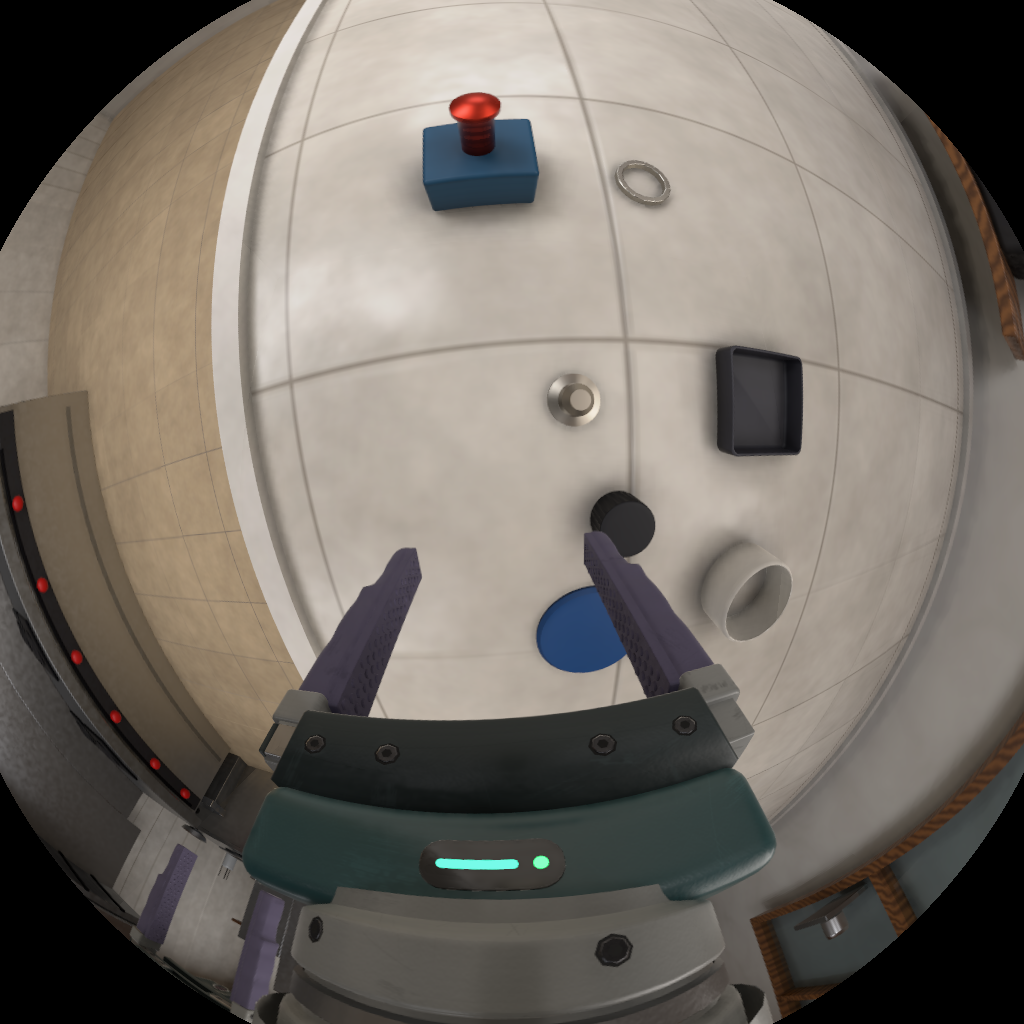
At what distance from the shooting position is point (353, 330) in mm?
247

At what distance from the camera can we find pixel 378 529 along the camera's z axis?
303 mm

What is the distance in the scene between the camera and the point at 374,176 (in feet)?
0.64

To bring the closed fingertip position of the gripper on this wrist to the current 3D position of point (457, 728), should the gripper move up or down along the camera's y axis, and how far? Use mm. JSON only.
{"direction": "down", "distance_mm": 18}

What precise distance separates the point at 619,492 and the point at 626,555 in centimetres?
5.5

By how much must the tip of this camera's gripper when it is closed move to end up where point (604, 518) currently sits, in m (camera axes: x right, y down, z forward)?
(0.079, -0.016, 0.104)

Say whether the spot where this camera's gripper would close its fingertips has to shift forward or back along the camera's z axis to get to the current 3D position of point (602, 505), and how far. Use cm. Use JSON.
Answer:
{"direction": "forward", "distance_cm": 12.0}

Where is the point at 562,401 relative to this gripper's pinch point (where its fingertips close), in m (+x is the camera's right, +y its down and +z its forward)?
(0.044, -0.106, 0.088)

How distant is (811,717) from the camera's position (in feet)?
1.57

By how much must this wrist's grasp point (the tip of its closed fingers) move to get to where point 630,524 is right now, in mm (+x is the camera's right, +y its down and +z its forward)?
(102, -11, 106)

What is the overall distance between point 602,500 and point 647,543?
54 millimetres

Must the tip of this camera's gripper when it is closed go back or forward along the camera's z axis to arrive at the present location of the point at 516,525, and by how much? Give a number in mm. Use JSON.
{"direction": "forward", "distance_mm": 139}

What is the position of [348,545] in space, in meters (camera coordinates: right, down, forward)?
(-0.157, 0.032, 0.307)

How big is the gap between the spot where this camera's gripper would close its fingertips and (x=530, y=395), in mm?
158

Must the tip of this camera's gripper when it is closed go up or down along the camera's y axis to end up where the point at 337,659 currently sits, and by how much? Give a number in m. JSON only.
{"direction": "down", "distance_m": 0.021}

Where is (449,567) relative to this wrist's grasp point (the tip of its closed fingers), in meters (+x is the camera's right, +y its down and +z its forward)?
(-0.053, 0.030, 0.150)

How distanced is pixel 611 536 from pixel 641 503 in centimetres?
3.7

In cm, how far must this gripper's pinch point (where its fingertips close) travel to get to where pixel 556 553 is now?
15.7

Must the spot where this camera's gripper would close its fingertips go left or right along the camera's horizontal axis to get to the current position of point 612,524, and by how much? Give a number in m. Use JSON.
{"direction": "right", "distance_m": 0.087}

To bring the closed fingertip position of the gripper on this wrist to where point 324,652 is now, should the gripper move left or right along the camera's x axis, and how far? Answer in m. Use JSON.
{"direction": "left", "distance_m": 0.051}
